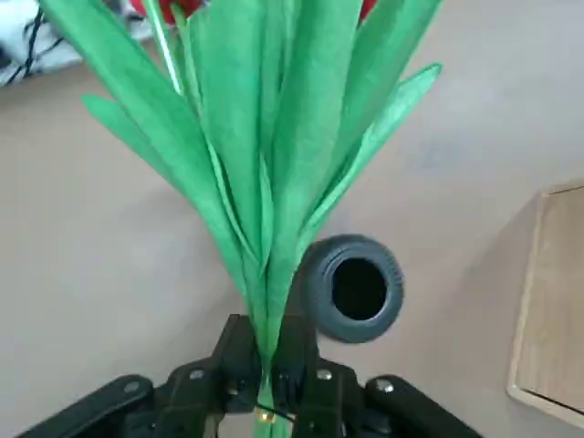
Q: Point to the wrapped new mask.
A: The camera can't see the wrapped new mask from here.
Q: Let me know whether the point at (324, 231) is farther from the camera than 13 inches.
A: yes
Q: How far does the brown table at (110, 275) lie from the point of view of this shot? Roughly is fine. Use a full sentence.
A: Seen from the camera, the brown table at (110, 275) lies at a depth of 17 inches.
Q: Depth order question: does the point at (83, 168) come after the point at (433, 298) going away from the camera?
A: no
